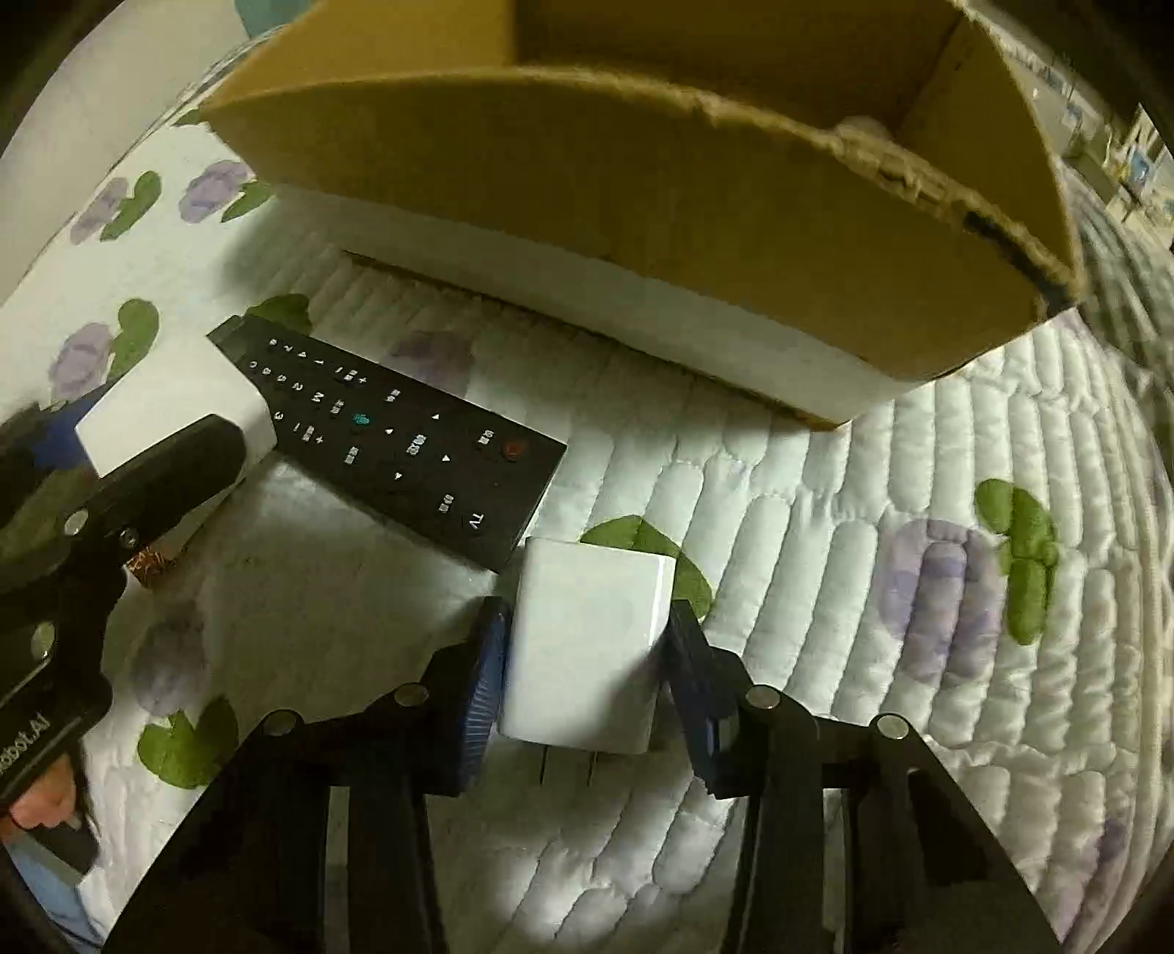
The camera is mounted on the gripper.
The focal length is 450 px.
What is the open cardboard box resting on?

The cardboard box is resting on the white quilted fabric with a floral pattern.

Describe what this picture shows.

A gripper holds a white plug adapter above a floral quilted surface, with a black remote, an open cardboard box and another gripper holding a white object nearby.

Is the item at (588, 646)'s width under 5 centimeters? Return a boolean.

True

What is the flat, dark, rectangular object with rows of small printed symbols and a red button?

A black remote control

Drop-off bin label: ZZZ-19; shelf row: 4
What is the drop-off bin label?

The drop-off bin label is ZZZ-19.

